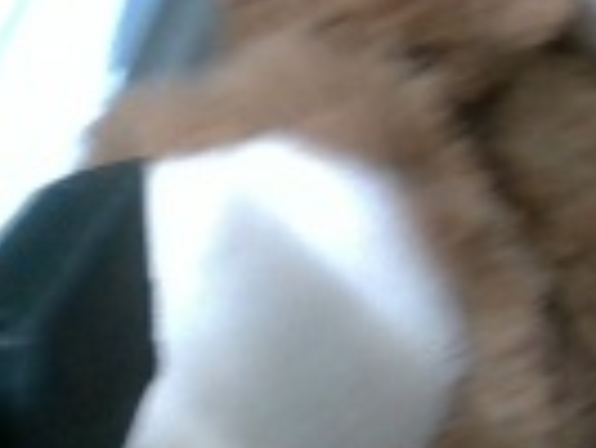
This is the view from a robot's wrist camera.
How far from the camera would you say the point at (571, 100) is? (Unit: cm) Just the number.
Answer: 17.3
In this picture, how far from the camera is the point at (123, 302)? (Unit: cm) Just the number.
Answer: 9.0
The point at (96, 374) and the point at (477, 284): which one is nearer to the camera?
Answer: point at (96, 374)
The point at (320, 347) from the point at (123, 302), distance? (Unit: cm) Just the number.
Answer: 6.2
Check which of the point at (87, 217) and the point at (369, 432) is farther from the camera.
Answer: point at (369, 432)
